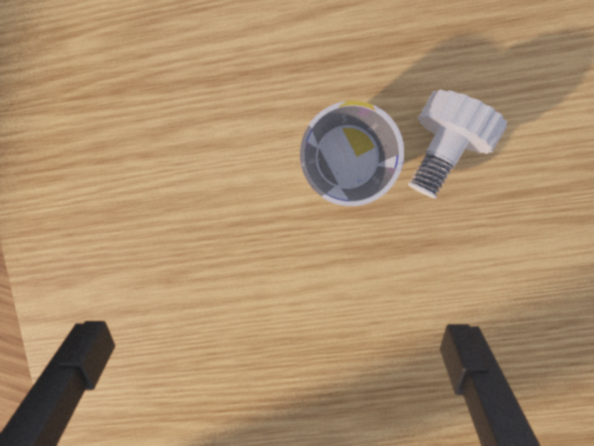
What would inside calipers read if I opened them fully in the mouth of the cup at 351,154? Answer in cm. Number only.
5
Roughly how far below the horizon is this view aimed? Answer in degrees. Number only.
83
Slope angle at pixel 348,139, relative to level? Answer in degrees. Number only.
0
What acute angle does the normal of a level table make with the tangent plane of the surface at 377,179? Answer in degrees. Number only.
12
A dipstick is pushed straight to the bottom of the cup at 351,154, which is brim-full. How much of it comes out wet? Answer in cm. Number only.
4
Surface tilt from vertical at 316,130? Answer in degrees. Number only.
11
